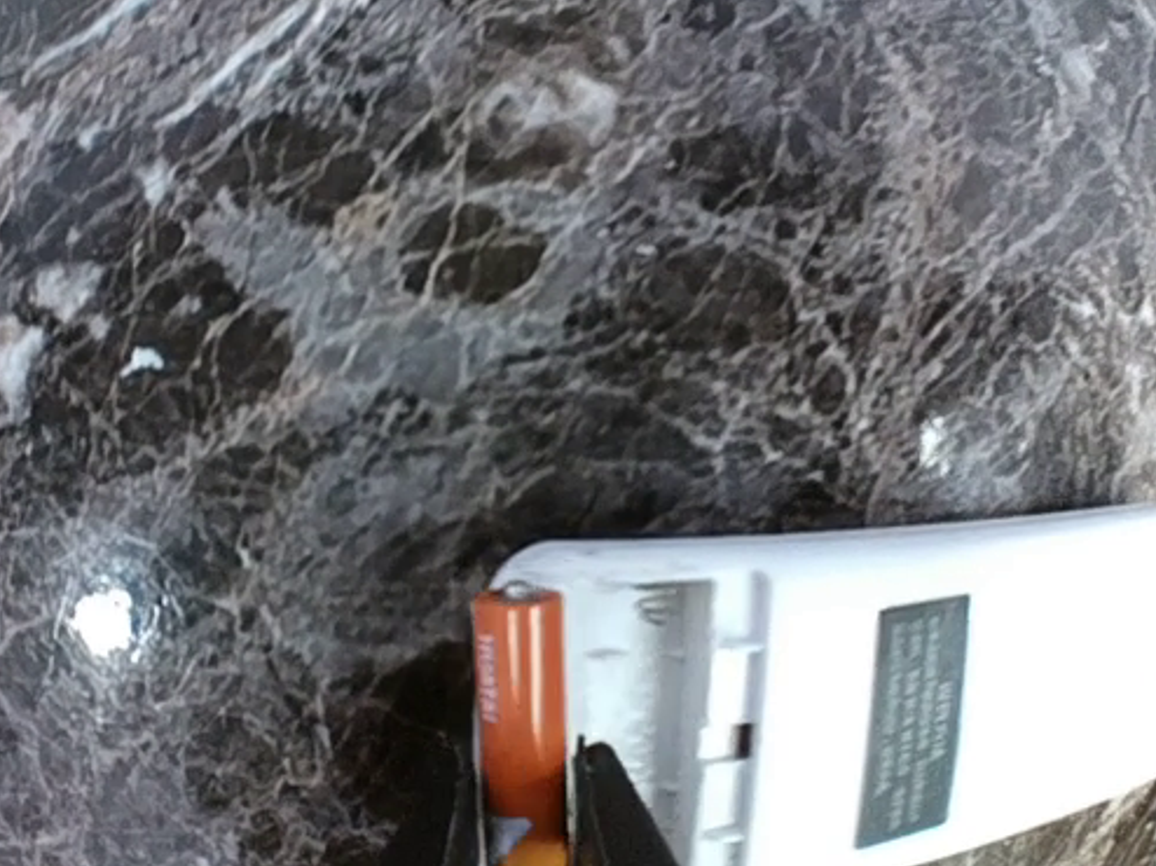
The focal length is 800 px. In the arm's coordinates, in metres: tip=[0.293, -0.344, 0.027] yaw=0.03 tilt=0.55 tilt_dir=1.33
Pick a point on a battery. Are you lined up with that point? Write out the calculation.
Battery: at (518, 619)
Going straight down, the gripper lands at: (511, 742)
Gap right in the picture ≈ -0.002 m
Gap up in the picture ≈ 0.025 m
Picture right, in the arm's axes = (cos(yaw), sin(yaw)) = (cos(0.03), sin(0.03)) = (1.000, 0.030)
Picture up, in the arm's axes = (-sin(yaw), cos(yaw)) = (-0.030, 1.000)
Move = gap right × picture right + gap up × picture up = -0.002 × (1.000, 0.030) + 0.025 × (-0.030, 1.000) = (-0.003, 0.025) m
Target = tip + move = (0.293, -0.344) + (-0.003, 0.025) = (0.290, -0.319) m
Distance to move = √((-0.003)² + 0.025²) = 0.025 m
Lined up (within 0.02 m)? 0.025 ≥ 0.02, so no
